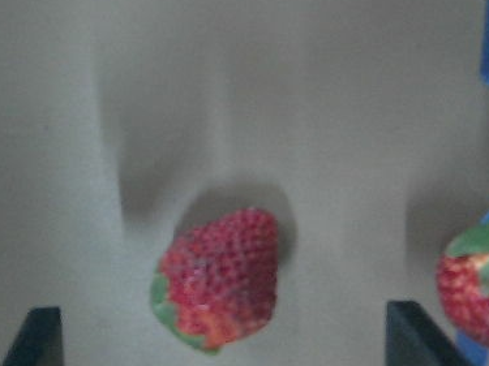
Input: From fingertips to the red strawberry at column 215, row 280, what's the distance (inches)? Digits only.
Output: 0.8
